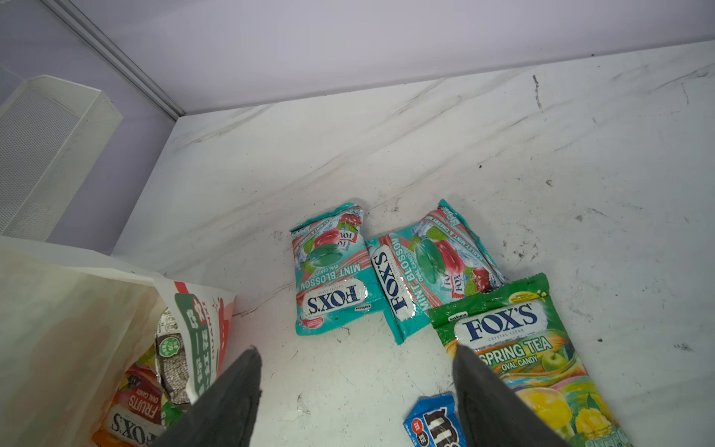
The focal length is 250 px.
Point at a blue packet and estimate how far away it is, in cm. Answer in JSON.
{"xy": [339, 292], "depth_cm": 33.8}
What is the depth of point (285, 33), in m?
0.481
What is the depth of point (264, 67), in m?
0.554
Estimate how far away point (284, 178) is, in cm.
49.1
